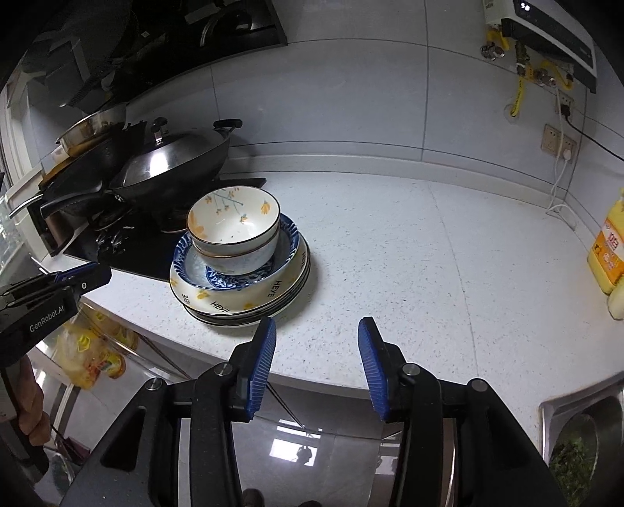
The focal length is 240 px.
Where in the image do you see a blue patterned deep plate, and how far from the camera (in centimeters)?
(187,257), 30.0 centimeters

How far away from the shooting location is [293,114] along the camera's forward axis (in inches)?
22.24

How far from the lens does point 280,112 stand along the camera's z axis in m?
0.568

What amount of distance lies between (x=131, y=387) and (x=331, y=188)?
1.400 m

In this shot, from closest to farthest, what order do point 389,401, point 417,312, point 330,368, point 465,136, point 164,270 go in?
point 389,401
point 330,368
point 417,312
point 164,270
point 465,136

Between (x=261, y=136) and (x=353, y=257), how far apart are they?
0.486 m

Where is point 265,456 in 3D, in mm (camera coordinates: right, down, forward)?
(-189, 823, 731)

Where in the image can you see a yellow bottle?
(608,249)

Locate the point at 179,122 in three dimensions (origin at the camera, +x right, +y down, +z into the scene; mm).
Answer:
(-448, -470, 623)

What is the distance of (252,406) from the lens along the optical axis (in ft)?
0.222

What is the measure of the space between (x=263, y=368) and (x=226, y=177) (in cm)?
71.8

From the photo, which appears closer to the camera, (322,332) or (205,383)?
(205,383)

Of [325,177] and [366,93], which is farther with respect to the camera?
[325,177]

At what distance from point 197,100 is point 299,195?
1.588ft

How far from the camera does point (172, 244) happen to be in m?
0.447

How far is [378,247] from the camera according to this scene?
1.300 feet

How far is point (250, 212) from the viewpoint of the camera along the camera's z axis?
330 mm

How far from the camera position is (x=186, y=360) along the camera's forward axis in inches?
16.86

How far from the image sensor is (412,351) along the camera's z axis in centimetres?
25.1

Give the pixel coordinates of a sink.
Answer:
(581, 433)
